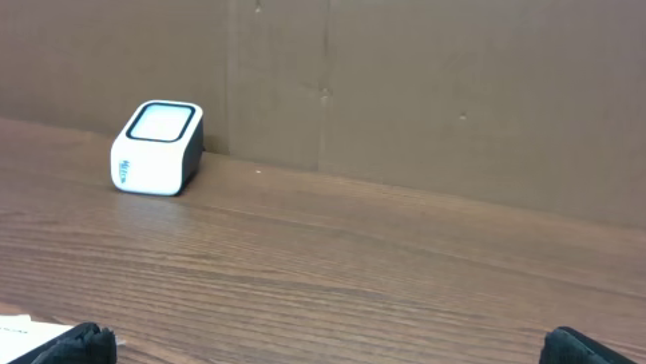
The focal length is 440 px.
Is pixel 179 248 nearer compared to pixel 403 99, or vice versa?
pixel 179 248

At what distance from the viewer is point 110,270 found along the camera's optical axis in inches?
16.18

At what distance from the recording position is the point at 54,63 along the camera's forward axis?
72.9cm

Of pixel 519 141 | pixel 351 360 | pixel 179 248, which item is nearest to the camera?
pixel 351 360

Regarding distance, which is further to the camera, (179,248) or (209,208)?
(209,208)

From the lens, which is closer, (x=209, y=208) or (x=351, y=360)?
(x=351, y=360)

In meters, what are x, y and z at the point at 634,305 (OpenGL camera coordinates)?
(0.314, -0.125, -0.422)

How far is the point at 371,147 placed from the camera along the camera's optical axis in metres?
0.635

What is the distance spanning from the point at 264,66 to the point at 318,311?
38.4 cm

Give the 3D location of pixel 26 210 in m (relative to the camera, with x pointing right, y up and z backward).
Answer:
(-0.337, -0.033, -0.499)

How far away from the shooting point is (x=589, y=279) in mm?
460

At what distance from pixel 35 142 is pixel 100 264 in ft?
1.263

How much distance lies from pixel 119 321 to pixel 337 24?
1.431 ft

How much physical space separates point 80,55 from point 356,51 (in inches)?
17.80

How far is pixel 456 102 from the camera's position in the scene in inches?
22.76

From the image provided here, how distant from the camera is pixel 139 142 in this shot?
545 mm

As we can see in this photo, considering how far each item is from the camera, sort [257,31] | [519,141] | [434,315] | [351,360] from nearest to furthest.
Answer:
1. [351,360]
2. [434,315]
3. [519,141]
4. [257,31]

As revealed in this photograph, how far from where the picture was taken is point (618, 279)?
465mm

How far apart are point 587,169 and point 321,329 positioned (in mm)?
433

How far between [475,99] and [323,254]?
295 millimetres

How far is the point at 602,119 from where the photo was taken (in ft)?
1.765

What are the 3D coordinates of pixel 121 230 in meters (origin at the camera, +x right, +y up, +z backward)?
(-0.219, -0.053, -0.476)

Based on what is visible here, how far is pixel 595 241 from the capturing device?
1.761 ft
